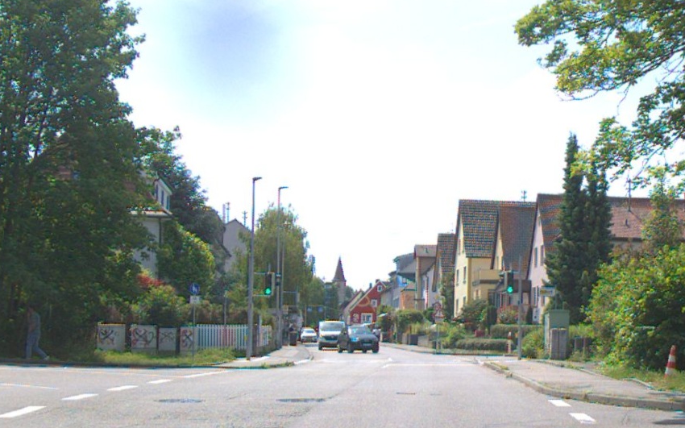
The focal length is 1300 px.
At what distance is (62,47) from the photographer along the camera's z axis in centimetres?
4261

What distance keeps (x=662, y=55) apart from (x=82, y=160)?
2458cm

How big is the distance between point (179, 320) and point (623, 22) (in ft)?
137

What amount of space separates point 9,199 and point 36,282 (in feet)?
8.47

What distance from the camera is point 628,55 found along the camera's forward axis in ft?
76.8

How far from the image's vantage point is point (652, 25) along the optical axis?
2471cm

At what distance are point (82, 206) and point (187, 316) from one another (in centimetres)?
1811

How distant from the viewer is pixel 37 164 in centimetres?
4304

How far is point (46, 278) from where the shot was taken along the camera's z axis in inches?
1653

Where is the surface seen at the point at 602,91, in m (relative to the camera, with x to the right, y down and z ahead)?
(4.73, -2.14, 23.60)

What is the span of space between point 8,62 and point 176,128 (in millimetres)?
5683

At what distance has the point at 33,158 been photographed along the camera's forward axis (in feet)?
150

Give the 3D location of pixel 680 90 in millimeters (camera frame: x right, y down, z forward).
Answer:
(6046, -2124, 23047)

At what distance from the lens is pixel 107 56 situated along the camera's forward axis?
1885 inches

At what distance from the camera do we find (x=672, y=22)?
75.0ft

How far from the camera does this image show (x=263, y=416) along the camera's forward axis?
18383mm

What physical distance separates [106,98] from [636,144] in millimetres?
23282

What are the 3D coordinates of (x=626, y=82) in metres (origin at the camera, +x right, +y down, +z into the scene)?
(5.20, -2.31, 23.66)
